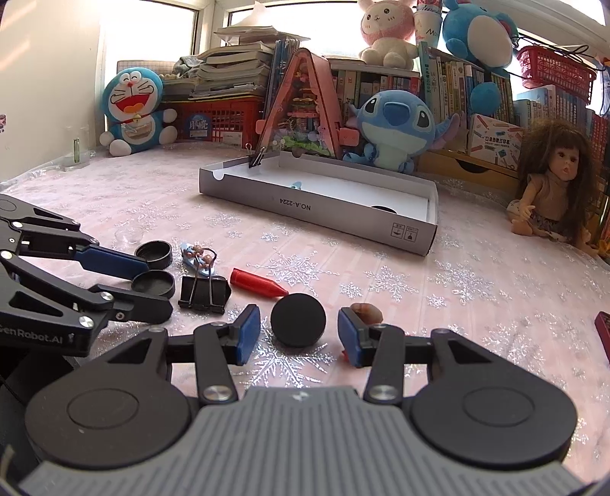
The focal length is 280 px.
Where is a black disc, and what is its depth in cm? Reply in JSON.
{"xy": [298, 319], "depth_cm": 14.9}
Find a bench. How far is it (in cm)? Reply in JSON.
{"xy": [458, 275], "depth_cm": 24.3}
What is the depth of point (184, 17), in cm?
70.2
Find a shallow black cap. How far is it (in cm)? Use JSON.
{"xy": [153, 284], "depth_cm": 18.3}
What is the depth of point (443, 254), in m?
0.278
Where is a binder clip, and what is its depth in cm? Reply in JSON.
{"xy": [204, 292], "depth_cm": 17.6}
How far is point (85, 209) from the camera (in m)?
0.297
